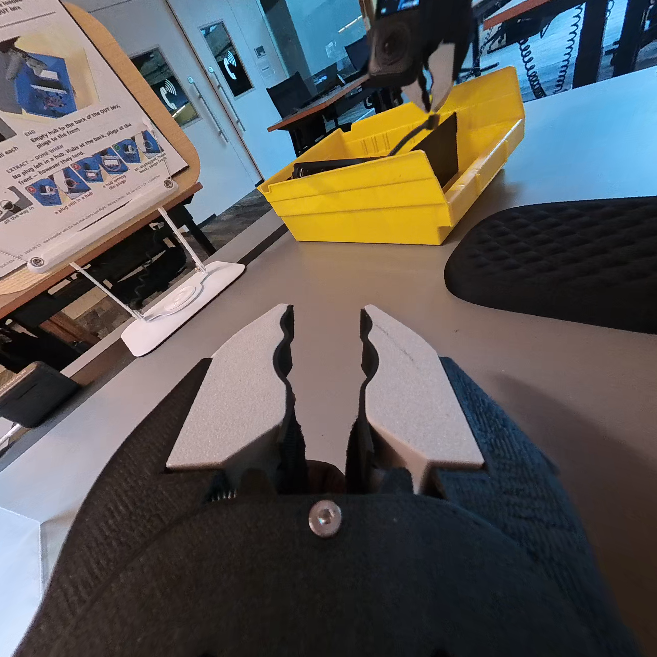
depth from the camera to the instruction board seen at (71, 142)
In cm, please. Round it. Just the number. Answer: 35
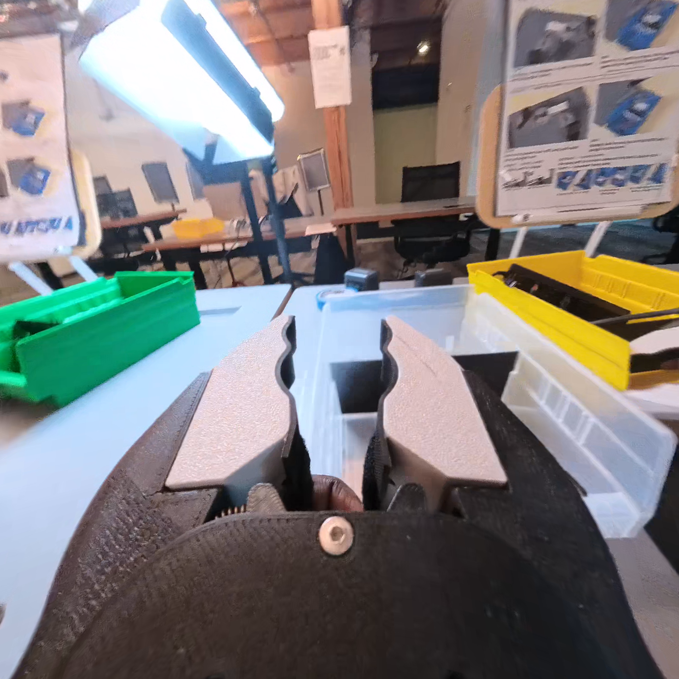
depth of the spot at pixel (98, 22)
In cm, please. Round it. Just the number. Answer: 41
